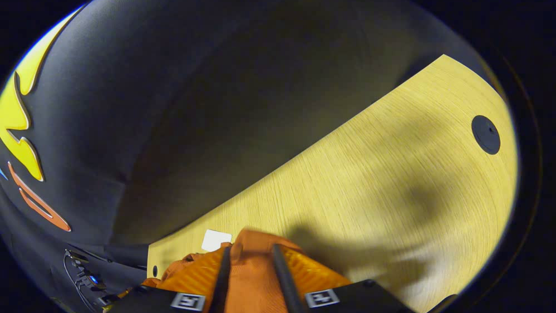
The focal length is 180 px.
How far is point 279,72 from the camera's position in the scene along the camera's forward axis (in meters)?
0.135

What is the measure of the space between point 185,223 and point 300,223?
0.313 meters

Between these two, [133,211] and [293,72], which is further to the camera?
[133,211]

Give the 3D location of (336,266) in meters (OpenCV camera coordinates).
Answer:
(0.068, 0.127, 0.148)

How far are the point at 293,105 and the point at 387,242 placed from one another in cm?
18.1

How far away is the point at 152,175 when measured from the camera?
6.97 inches

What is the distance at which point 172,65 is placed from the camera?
9.5 cm

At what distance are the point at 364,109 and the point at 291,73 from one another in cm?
14.5

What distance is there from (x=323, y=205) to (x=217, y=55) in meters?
0.203

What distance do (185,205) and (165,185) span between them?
91 mm

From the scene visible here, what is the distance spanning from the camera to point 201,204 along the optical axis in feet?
0.973

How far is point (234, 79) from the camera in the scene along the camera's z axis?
127 mm

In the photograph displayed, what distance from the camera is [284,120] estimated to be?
19.0 cm

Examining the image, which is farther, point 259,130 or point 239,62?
point 259,130

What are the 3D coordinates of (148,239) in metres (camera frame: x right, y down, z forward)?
(-0.420, 0.308, 0.412)

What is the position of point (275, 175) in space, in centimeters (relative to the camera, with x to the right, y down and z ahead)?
(-0.3, 3.3, 28.2)

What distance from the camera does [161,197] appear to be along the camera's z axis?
0.223 metres

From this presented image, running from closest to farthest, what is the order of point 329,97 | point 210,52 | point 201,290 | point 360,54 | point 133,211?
1. point 201,290
2. point 210,52
3. point 360,54
4. point 329,97
5. point 133,211

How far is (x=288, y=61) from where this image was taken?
0.129m

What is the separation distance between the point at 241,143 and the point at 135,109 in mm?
120

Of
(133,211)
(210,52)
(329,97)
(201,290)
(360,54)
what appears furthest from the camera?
(133,211)

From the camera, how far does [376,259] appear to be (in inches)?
5.01

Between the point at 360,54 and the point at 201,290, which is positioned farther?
the point at 360,54
